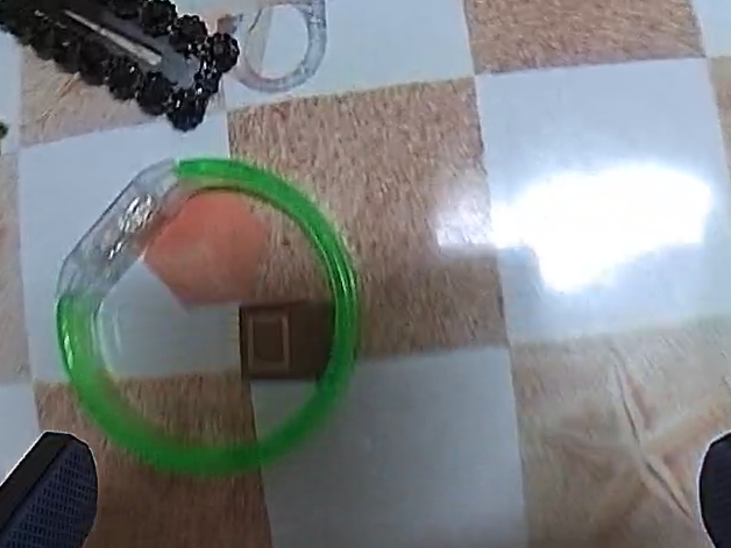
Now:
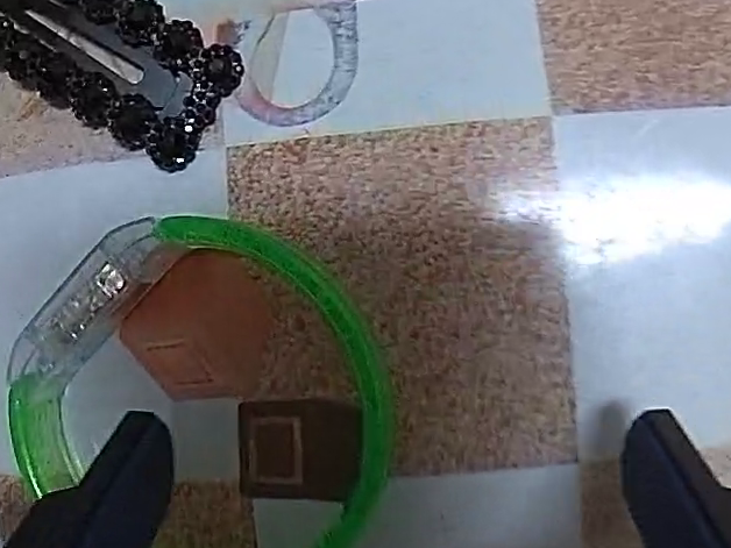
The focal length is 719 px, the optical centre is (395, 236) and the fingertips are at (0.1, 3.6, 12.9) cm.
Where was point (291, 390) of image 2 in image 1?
[280, 294]
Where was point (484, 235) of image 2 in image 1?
[425, 168]
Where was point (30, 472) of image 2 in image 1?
[73, 376]
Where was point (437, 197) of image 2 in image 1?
[388, 140]
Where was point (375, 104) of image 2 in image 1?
[340, 73]
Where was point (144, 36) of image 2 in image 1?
[161, 28]
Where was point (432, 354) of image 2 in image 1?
[388, 260]
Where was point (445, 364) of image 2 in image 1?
[398, 268]
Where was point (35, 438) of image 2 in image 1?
[77, 345]
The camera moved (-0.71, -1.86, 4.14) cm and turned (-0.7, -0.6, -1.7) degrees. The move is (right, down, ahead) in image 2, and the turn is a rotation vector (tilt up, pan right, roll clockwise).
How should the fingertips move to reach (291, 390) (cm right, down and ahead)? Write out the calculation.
Match in image 1: (280, 294)
Lens distortion: small
Corrected for the turn = (280, 294) rotated by (0.7, 0.6, 1.7) degrees = (286, 282)
Shift in y = 282 − 390 = -108 px
Pixels from centre = 282 − 236 = 46 px
Depth = (focal length × move down − pixels from centre × move ahead) / shift = (719 × (-1.86) − 46 × 4.14) / (-108) = (-1337.34 − 190.44) / (-108) = -1527.78 / (-108) = 14.1 cm
Right of the camera = (x − centre x) × depth / focal length = (291 − 395) × 14.1 / 719 = -2.0 cm
Down from the camera = (y − centre y) × depth / focal length = (390 − 236) × 14.1 / 719 = 3.0 cm
Offset = (right, down, depth) − fingertips = (-2.0, 3.0, 14.1) − (0.1, 3.6, 12.9) = (-2.1, -0.6, 1.2) cm
Between the fingers? maybe
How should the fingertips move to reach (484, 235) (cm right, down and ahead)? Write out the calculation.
Match in image 1: (425, 168)
Lens distortion: small
Corrected for the turn = (425, 168) rotated by (0.7, 0.6, 1.7) degrees = (435, 160)
Shift in y = 160 − 235 = -75 px
Pixels from centre = 160 − 236 = -76 px
Depth = (focal length × move down − pixels from centre × move ahead) / shift = (719 × (-1.86) − (-76) × 4.14) / (-75) = (-1337.34 − (-314.64)) / (-75) = -1022.7 / (-75) = 13.6 cm
Right of the camera = (x − centre x) × depth / focal length = (484 − 395) × 13.6 / 719 = 1.7 cm
Down from the camera = (y − centre y) × depth / focal length = (235 − 236) × 13.6 / 719 = 0.0 cm
Offset = (right, down, depth) − fingertips = (1.7, 0.0, 13.6) − (0.1, 3.6, 12.9) = (1.6, -3.6, 0.7) cm
Between the fingers? no
